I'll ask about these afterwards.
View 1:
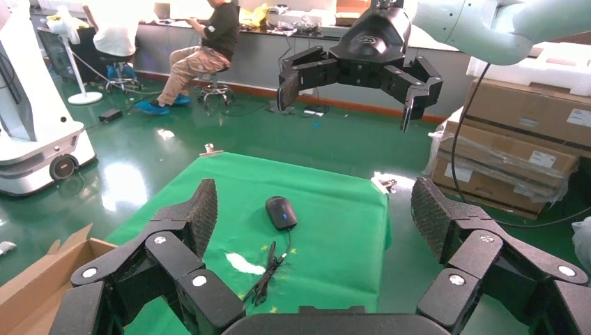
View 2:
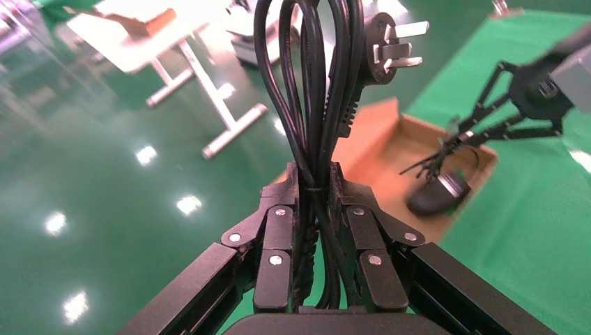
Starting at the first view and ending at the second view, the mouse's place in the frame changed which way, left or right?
right
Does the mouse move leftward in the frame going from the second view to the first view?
yes
